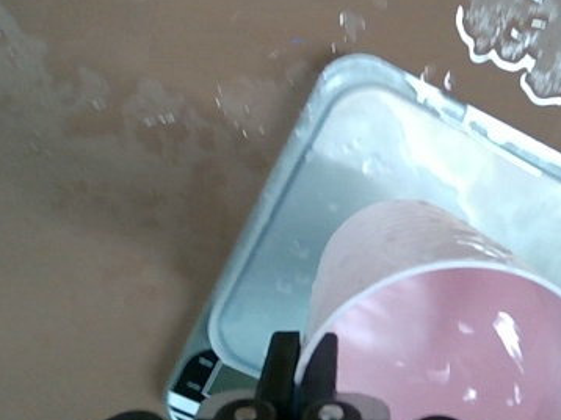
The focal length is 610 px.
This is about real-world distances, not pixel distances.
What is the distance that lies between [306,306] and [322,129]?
0.08 meters

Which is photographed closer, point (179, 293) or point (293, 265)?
point (293, 265)

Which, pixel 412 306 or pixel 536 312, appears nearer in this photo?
pixel 536 312

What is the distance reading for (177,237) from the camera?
30.4 centimetres

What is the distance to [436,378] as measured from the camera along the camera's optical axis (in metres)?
0.20

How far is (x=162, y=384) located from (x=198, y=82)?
158mm

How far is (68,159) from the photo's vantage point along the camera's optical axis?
29.5cm

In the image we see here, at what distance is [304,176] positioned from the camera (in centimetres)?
25.3

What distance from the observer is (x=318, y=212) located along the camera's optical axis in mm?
257

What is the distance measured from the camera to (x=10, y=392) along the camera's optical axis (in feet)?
1.09

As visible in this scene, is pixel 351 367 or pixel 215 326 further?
pixel 215 326

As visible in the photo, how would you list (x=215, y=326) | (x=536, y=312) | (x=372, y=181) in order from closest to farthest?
1. (x=536, y=312)
2. (x=372, y=181)
3. (x=215, y=326)

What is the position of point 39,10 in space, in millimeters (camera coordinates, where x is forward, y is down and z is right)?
(275, -89, -107)

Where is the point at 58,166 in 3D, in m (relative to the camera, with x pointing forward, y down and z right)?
(0.296, -0.021, -0.104)

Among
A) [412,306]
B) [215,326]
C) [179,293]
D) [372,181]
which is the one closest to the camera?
[412,306]

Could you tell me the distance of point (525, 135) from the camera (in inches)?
10.11

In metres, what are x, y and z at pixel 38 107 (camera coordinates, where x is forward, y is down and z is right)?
(0.288, -0.048, -0.111)

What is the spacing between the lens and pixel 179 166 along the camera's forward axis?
0.29 m

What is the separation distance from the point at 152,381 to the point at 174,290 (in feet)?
0.17

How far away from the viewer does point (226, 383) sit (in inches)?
11.79

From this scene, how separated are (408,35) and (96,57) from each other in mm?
142

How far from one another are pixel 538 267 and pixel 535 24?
4.37 inches

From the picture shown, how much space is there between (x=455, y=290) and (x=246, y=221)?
12.0 cm
